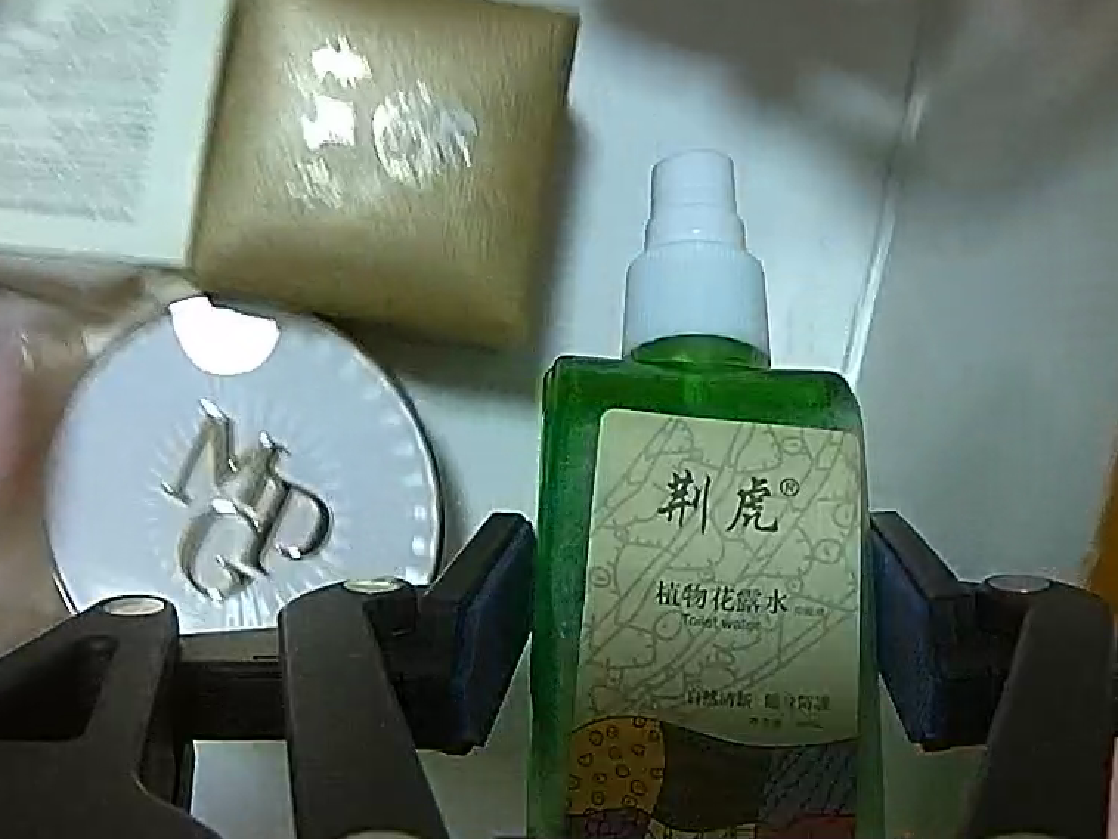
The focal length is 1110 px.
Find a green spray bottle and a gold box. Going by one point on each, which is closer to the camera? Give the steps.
Green spray bottle: pixel (705, 621), depth ~ 13.2 cm
Gold box: pixel (386, 141), depth ~ 16.0 cm
Comparison: 13.2 < 16.0
Closer to the camera: green spray bottle
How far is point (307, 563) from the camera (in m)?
0.166
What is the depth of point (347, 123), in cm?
15.9
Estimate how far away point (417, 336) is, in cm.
19.3
